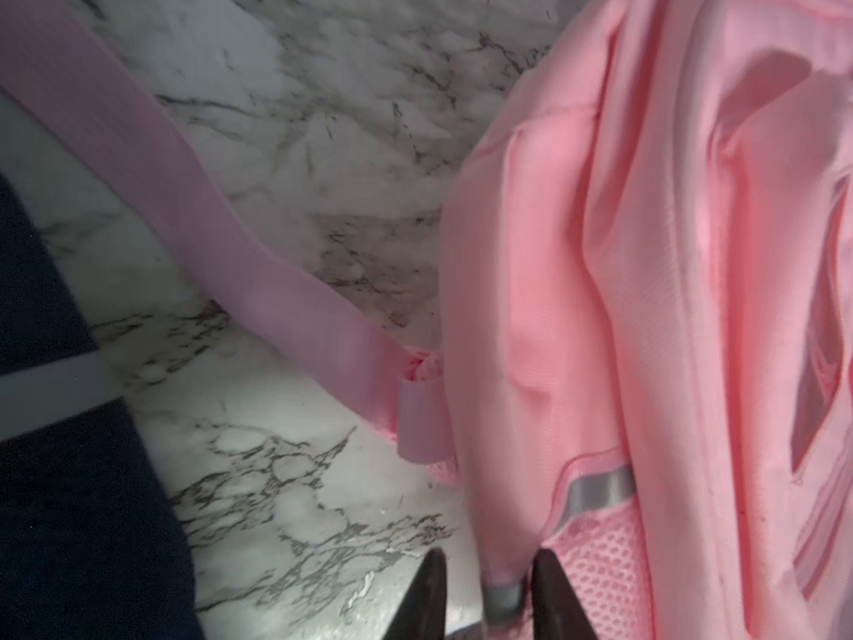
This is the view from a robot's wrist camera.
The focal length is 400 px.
How do I get my jaws over to the grey reflective strip located at [18, 405]? Need all three directions.
1. 3.4 inches right, 1.7 inches down, 0.1 inches back
2. 3.4 inches left, 1.7 inches down, 0.1 inches back
3. 3.4 inches left, 1.7 inches up, 0.1 inches back
4. 3.4 inches right, 1.7 inches up, 0.1 inches back
Answer:
3
Exercise: find the lateral displacement from the fingertips to the long pink strap.
1. 4.5 inches left
2. 4.5 inches right
Answer:
1
If we only count the gripper's forward direction, how far is the long pink strap from the fingertips?
1. 2.2 inches
2. 3.3 inches
Answer:
1
Is moving up or moving down in the wrist cam view what aims the gripper at the long pink strap?
1. up
2. down
Answer:
1
